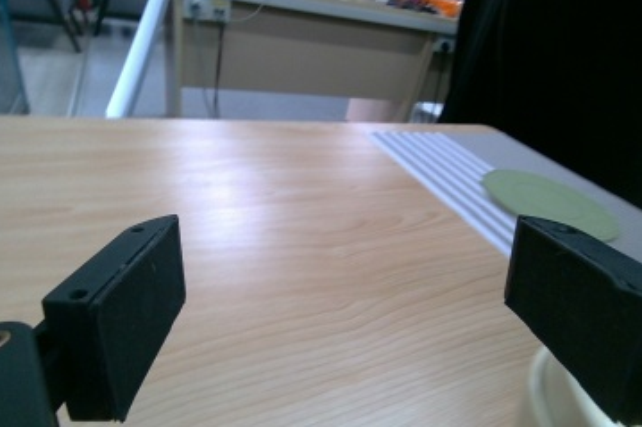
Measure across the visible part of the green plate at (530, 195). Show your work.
True span ≈ 16.4 cm
Edge pixels: (484, 181), (616, 222)
Span in pixels = √((616 - 484)² + (222 - 181)²) = 138 px
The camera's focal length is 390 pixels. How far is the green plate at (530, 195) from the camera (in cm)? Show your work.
Depth = focal length × true span / span in pixels = 390 × 16.4 / 138 = 46.3 cm
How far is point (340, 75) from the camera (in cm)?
180.1
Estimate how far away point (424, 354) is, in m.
0.257
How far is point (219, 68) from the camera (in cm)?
156.9
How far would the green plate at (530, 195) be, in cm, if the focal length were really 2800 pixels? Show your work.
Depth = focal length × true span / span in pixels = 2800 × 16.4 / 138 = 332.8 cm
